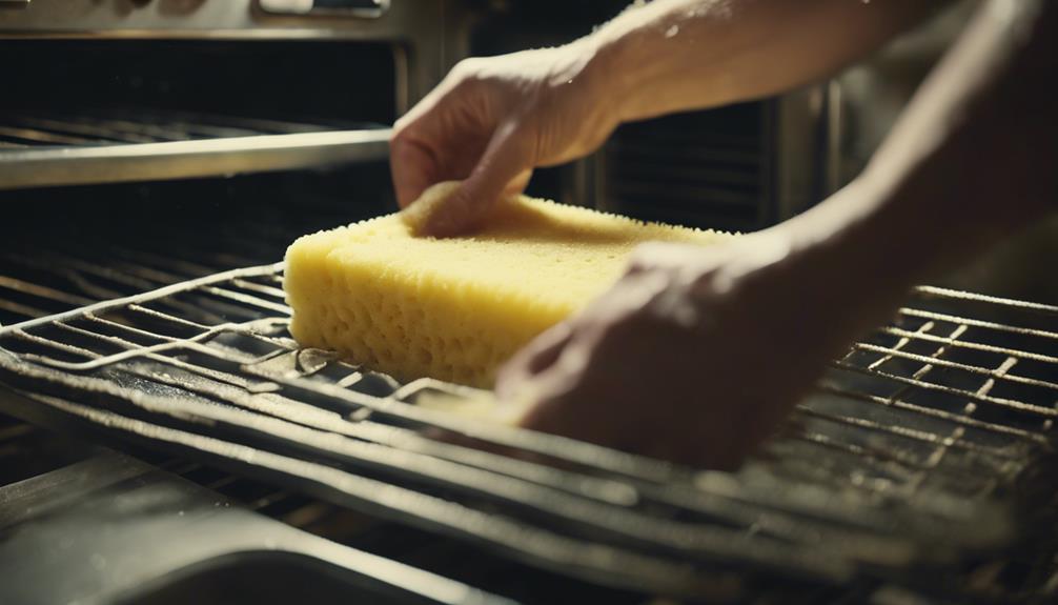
Work out how far the yellow sponge is from the camera's viewpoint. I need it in m. Tell me briefly.
Answer:
Somewhere near 0.582 m.
I'd like the distance from the camera to the point at x=139, y=240. I need it in m. Tell me briefly.
Answer:
Somewhere near 0.802 m.
Calculate the distance from the yellow sponge at x=456, y=285 to the point at x=351, y=318. I need it in m. Answer in a sentence.
Answer:
It comes to 0.060 m.
What's the depth of the point at x=351, y=318 in this frame? I need it in m. Tell me briefly.
Answer:
Maybe 0.619 m.
What's the z-distance of the point at x=770, y=325 from the camera? I need it in m. Answer in a sentence.
Answer:
That's 0.461 m.
So how far away from us is the point at x=899, y=248 in this picture? I need it in m. Tell me briefly.
Answer:
0.462 m.
